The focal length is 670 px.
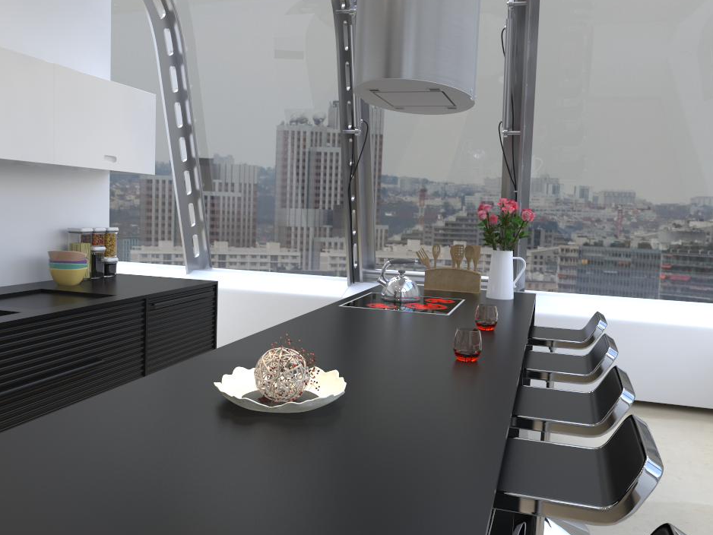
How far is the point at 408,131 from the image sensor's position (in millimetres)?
5377

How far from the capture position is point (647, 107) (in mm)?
4833

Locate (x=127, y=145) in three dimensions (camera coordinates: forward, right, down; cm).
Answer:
(409, -139, -74)

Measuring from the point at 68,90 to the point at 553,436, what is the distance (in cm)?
344

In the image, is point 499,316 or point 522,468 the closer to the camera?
point 522,468

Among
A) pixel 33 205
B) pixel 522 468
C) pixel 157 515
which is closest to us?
pixel 157 515

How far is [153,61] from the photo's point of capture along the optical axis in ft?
19.0

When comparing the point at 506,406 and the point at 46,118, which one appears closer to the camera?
the point at 506,406

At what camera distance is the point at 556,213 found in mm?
5279

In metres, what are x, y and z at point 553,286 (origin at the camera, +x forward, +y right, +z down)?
(5.49, 1.60, 0.16)

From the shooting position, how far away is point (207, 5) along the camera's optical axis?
5413 millimetres

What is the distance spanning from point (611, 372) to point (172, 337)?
2462mm

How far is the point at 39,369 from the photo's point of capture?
285 centimetres

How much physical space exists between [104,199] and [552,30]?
333cm

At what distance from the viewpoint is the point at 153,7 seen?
17.4 ft

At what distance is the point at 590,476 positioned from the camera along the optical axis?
160 cm

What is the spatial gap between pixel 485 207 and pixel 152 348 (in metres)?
2.05

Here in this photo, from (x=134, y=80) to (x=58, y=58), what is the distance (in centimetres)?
200

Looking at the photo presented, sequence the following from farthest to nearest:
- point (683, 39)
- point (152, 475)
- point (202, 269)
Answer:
1. point (202, 269)
2. point (683, 39)
3. point (152, 475)

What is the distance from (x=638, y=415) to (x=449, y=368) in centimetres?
313

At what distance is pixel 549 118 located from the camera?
5.05 m

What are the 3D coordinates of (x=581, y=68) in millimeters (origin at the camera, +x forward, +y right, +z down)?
(4863, 1615, -1429)

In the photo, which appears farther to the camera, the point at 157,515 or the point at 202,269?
the point at 202,269
